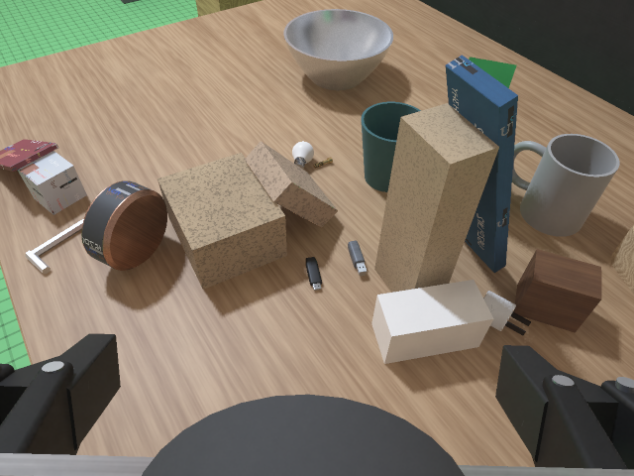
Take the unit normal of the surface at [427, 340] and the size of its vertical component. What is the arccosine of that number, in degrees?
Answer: 90 deg
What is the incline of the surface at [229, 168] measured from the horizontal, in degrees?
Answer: 0 deg
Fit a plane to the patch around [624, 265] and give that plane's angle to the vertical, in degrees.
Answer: 0 deg
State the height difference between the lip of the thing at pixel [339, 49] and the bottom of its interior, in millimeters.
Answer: 64 millimeters
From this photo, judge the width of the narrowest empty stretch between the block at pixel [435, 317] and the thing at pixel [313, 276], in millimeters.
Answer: 61 millimeters
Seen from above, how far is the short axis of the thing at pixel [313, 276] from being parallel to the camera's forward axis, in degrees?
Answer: 79 deg
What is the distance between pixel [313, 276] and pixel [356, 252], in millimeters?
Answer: 52 millimeters
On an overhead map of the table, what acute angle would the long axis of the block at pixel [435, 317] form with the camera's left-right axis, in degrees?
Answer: 11 deg
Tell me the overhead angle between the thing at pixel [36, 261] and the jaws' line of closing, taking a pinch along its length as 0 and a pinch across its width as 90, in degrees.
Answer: 51 deg
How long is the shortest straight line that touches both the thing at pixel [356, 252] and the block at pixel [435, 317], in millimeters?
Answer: 55 millimeters
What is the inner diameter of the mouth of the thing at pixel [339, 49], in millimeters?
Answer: 151 millimeters
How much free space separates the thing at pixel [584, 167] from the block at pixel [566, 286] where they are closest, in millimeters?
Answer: 83 millimeters
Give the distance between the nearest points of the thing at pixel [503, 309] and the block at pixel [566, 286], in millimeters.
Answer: 5 millimeters
